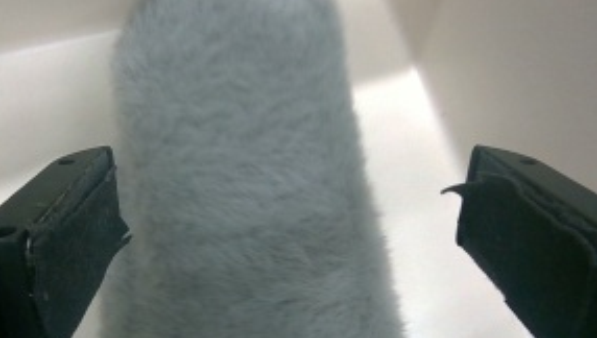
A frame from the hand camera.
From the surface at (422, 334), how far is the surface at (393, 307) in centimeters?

1.6

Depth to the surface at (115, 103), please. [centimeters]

18.3

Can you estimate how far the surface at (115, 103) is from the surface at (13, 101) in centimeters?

4.0

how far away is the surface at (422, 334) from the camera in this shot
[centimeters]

18.6

